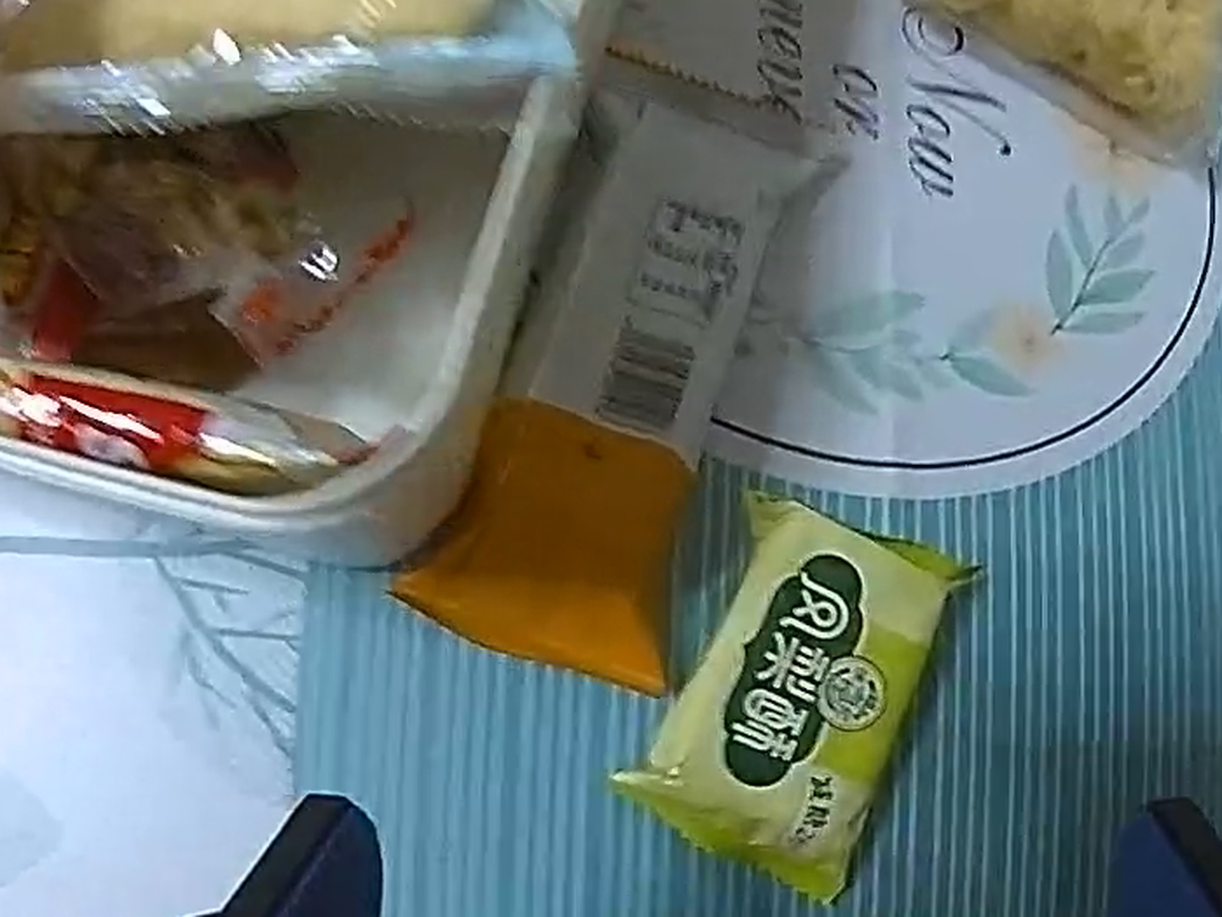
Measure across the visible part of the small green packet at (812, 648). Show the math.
Real span ≈ 6.6 cm
Edges: (719, 853), (865, 535)
Apparent span = √((865 − 719)² + (853 − 535)²) = 350 px
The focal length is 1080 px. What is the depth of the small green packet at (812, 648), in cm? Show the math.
Distance = focal length × real span / apparent span = 1080 × 6.6 / 350 = 20.4 cm
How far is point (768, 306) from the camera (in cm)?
23.1
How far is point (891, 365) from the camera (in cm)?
23.3
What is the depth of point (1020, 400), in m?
0.237
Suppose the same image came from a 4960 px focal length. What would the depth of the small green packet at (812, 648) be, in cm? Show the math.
Distance = focal length × real span / apparent span = 4960 × 6.6 / 350 = 93.5 cm
